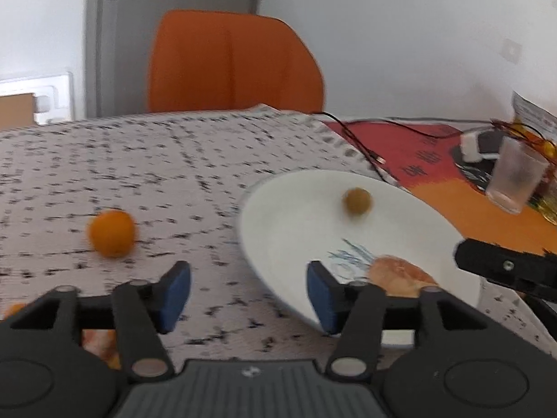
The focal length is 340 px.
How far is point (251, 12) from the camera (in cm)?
162.6
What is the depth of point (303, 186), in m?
0.312
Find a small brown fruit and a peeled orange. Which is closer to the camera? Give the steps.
Small brown fruit: pixel (357, 201), depth ~ 30.8 cm
Peeled orange: pixel (398, 275), depth ~ 23.7 cm
Comparison: 23.7 < 30.8
Closer to the camera: peeled orange
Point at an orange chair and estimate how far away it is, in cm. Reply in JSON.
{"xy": [230, 61], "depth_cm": 78.7}
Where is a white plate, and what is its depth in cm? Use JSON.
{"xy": [285, 230], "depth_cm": 27.9}
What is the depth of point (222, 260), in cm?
25.9
